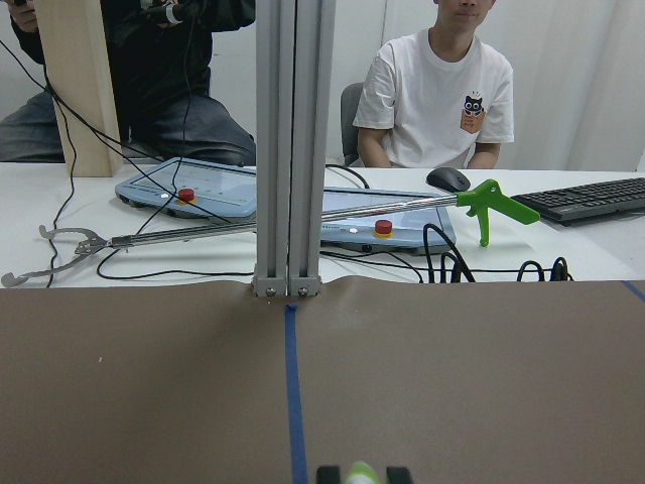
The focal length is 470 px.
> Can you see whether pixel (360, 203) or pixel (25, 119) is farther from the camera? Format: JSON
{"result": "pixel (25, 119)"}
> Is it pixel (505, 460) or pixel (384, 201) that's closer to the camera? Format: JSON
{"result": "pixel (505, 460)"}
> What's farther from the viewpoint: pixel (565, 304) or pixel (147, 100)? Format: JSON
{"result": "pixel (147, 100)"}
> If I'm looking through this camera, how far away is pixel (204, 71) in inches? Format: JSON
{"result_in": 51.3}
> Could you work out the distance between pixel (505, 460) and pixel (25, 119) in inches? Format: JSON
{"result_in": 51.3}
